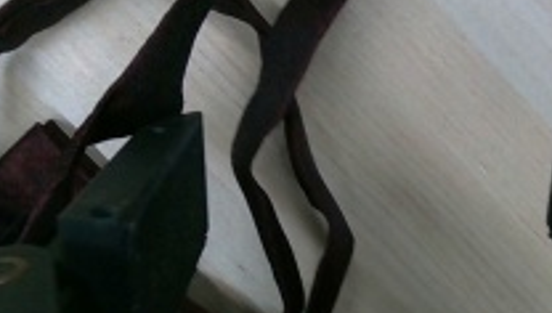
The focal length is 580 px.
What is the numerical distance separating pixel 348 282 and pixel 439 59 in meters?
0.06

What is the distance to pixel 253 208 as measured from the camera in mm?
139

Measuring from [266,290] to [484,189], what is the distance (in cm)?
5.9

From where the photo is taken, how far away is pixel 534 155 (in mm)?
137

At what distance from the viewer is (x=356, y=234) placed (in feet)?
0.47

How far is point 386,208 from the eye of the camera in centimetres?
14.1

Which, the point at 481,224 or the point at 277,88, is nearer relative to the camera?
the point at 277,88

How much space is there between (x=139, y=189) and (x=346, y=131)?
0.07 m

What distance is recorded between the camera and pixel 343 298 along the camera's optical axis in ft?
0.47

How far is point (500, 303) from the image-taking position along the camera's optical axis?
0.469 feet

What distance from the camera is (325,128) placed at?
13.8 cm

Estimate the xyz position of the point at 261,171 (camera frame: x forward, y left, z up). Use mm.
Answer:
(141, 3, -3)

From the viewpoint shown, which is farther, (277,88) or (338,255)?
(338,255)

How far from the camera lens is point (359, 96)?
137 mm

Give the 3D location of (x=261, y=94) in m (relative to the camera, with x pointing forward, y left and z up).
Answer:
(0.117, 0.003, 0.013)

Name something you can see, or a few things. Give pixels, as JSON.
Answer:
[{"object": "bow tie", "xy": [298, 83]}]

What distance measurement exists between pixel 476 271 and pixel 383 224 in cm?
2.6

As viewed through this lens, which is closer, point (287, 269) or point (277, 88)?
point (277, 88)
